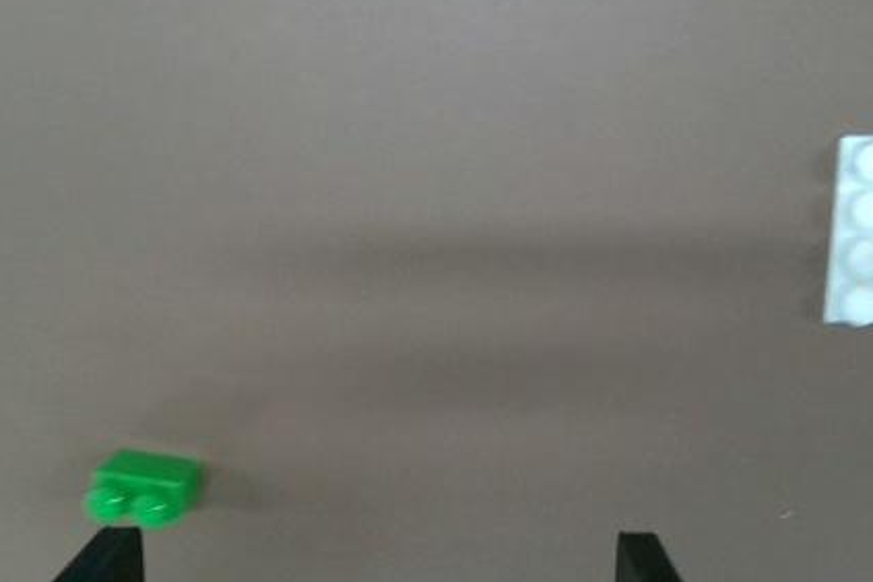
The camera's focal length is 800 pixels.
the green block near (145, 486) separation from fingertips (centimeters) = 44.9
